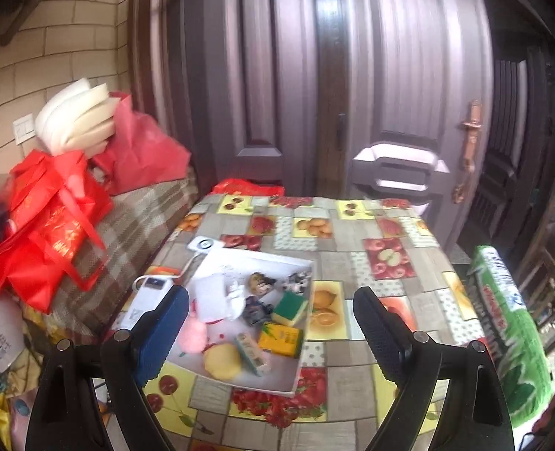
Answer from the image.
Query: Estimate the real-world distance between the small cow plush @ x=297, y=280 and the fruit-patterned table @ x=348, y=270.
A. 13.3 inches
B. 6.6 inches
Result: B.
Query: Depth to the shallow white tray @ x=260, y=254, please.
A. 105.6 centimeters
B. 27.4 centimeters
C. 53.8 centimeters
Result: C.
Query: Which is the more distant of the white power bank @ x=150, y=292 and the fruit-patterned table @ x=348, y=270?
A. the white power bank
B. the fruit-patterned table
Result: B.
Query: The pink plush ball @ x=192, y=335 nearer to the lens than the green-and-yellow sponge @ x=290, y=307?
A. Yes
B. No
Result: A.
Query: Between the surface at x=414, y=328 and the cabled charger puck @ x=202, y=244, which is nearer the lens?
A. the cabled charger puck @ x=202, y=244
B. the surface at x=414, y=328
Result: B.
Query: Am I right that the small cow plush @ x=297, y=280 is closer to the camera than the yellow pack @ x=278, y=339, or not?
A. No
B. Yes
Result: A.
